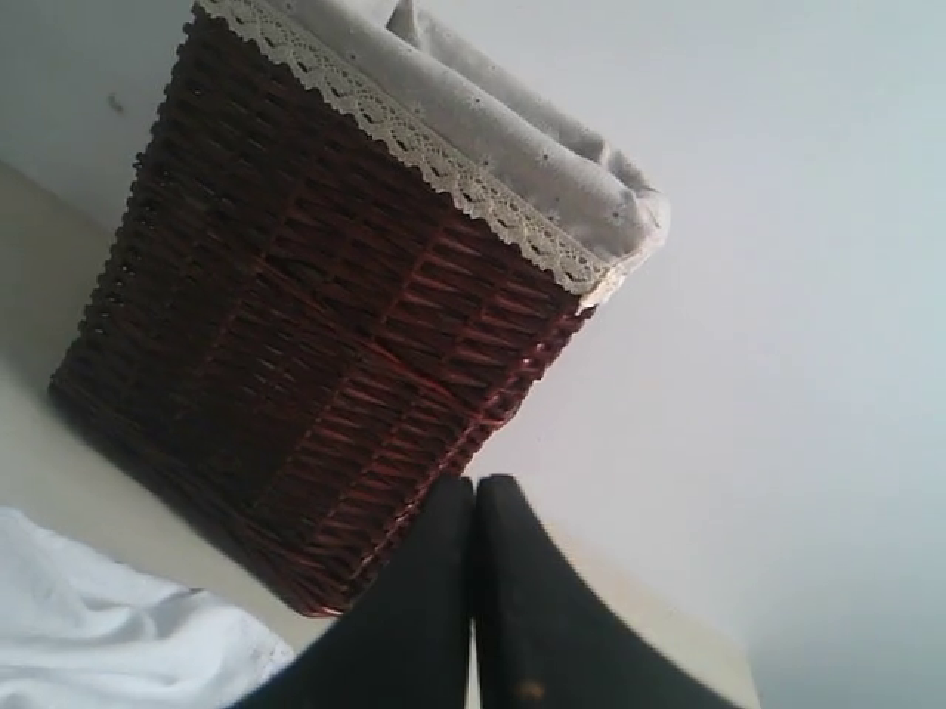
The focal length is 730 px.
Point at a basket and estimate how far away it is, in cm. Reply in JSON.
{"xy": [306, 340], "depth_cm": 46.0}
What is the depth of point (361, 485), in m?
0.486
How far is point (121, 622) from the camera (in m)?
0.421
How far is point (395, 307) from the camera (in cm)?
43.9
